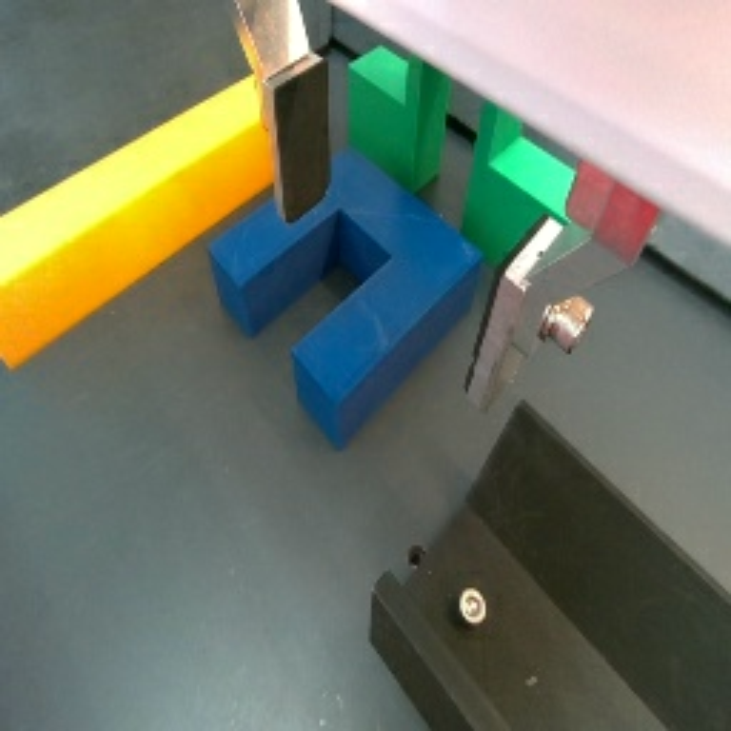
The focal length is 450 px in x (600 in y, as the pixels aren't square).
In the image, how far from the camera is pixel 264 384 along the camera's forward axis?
22.4 centimetres

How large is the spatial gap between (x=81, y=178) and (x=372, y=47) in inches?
9.30

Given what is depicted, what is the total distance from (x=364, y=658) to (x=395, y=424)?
79 mm

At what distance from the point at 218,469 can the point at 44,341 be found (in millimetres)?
115

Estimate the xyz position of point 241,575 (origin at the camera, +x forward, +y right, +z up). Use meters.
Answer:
(0.181, -0.047, -0.063)

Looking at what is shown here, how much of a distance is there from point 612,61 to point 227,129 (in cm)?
24.3

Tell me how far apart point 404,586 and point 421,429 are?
5.9 cm

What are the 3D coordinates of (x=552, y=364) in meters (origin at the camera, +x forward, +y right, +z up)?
(0.231, 0.101, 0.002)

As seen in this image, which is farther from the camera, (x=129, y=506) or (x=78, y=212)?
(x=78, y=212)

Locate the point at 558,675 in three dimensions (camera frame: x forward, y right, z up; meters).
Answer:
(0.159, 0.072, -0.082)

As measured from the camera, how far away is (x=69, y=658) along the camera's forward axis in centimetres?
16.7

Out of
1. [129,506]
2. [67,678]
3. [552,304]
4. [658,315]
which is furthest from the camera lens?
[658,315]

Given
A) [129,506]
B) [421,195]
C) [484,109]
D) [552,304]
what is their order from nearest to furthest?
1. [552,304]
2. [129,506]
3. [484,109]
4. [421,195]

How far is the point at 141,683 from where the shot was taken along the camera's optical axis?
16.3 cm

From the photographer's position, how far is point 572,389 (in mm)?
224

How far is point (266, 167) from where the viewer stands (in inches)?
11.38

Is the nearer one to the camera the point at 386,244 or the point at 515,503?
the point at 515,503

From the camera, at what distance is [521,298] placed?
0.109 metres

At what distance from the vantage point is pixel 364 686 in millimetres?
163

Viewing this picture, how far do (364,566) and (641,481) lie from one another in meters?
0.129

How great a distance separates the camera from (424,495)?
0.198 metres

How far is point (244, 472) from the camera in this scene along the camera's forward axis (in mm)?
202

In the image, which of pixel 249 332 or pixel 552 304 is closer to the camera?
pixel 552 304
